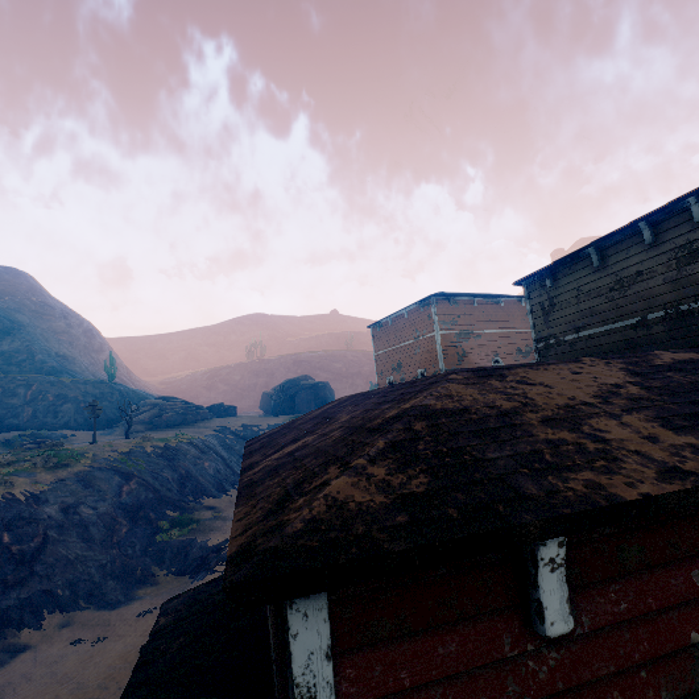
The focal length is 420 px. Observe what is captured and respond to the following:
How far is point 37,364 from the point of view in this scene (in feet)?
192

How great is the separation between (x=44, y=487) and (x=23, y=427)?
28.6 m

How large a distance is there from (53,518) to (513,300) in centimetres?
2819

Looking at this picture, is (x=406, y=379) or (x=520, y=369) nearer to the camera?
(x=520, y=369)

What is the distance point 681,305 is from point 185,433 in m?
41.7

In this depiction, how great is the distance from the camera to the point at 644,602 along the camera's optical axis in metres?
2.26

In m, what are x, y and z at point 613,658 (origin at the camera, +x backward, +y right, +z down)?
(-2.17, 1.36, 1.58)

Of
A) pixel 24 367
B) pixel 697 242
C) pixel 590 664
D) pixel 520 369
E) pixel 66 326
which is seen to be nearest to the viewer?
pixel 590 664

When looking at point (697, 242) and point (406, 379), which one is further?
point (406, 379)

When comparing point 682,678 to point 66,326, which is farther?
point 66,326

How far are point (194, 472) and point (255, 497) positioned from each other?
32.2 metres

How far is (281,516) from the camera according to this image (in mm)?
2168

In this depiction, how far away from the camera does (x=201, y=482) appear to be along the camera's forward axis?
31832 mm

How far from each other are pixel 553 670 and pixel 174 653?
7.90 meters

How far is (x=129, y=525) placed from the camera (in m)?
25.2

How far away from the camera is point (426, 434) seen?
2853 mm

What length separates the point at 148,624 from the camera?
18.0 meters

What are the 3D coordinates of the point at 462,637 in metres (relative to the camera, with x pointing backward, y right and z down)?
(-2.03, 0.54, 1.36)

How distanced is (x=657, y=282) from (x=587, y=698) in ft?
30.4

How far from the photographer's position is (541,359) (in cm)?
1269

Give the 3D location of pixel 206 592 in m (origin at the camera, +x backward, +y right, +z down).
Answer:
(-10.08, -3.23, 5.54)

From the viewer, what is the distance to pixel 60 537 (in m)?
22.0

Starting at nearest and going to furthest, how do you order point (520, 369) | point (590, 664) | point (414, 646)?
point (414, 646) → point (590, 664) → point (520, 369)
